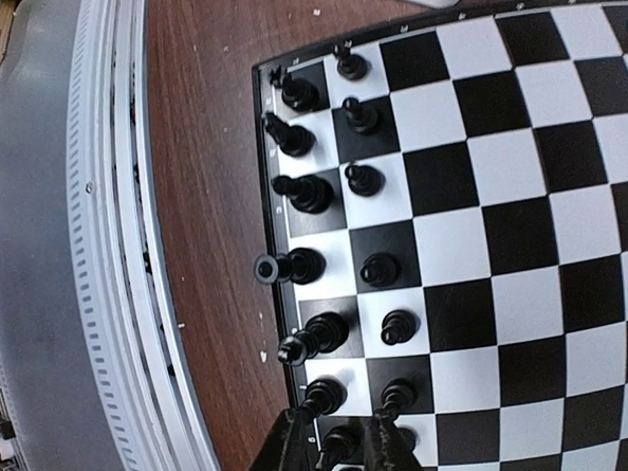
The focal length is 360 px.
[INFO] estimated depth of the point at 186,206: 23.6 centimeters
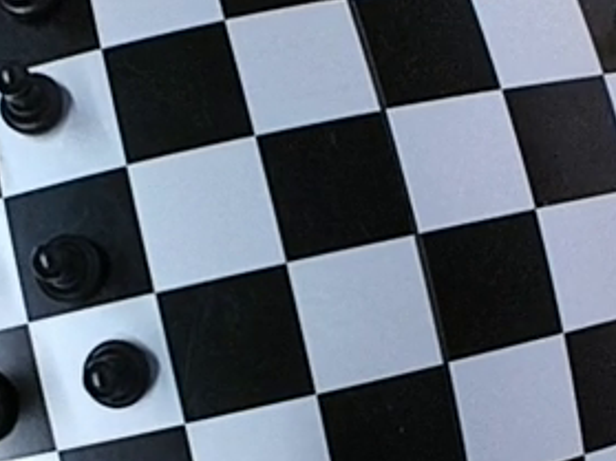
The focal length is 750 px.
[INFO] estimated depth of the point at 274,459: 16.9 centimeters
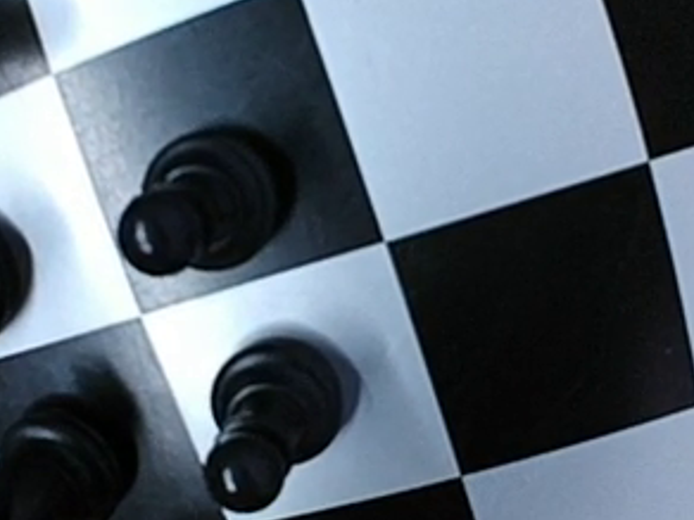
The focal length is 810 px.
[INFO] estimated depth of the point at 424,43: 8.6 centimeters
